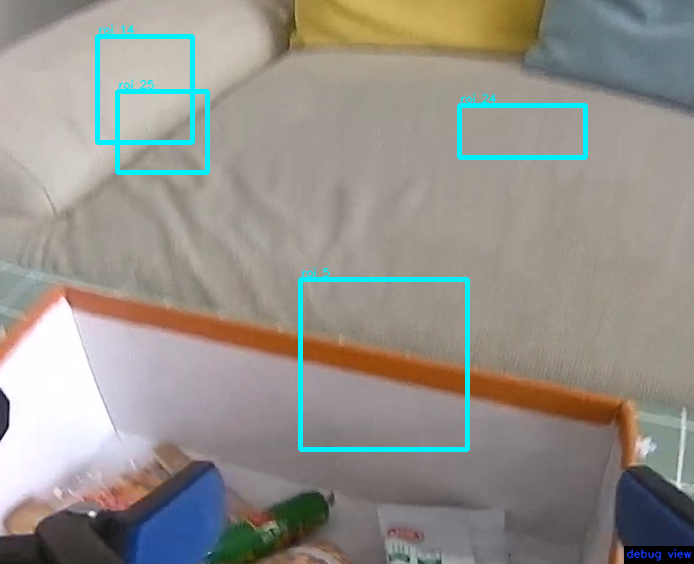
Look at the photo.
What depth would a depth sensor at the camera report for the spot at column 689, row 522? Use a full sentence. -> The picture puts the spot at column 689, row 522 at a depth of 95 millimetres.
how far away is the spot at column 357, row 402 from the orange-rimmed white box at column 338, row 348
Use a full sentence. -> A string stretched from the orange-rimmed white box at column 338, row 348 to the spot at column 357, row 402 would measure 31 millimetres.
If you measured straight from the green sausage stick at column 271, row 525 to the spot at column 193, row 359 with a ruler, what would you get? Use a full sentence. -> The distance separating the green sausage stick at column 271, row 525 and the spot at column 193, row 359 is roughly 92 millimetres.
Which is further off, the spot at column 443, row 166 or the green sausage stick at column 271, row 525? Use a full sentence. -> From the camera's viewpoint, the farther of the spot at column 443, row 166 and the green sausage stick at column 271, row 525 is the spot at column 443, row 166.
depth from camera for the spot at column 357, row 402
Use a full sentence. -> In this image, the depth of the spot at column 357, row 402 is roughly 332 millimetres.
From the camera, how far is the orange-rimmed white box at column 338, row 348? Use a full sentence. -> The camera is separated from the orange-rimmed white box at column 338, row 348 by 319 millimetres.
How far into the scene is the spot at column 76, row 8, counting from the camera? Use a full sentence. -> The spot at column 76, row 8 appears at a camera distance of 2564 millimetres.
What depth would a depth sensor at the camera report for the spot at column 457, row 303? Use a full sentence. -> The depth at the spot at column 457, row 303 is 523 millimetres.
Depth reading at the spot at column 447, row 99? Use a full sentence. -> From the lens, the spot at column 447, row 99 is about 799 millimetres away.
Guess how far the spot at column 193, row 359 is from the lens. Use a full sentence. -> In camera coordinates, the spot at column 193, row 359 has a depth of 358 millimetres.
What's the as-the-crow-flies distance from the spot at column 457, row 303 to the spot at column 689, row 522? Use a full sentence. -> Measured point to point, the spot at column 457, row 303 and the spot at column 689, row 522 are 430 millimetres apart.
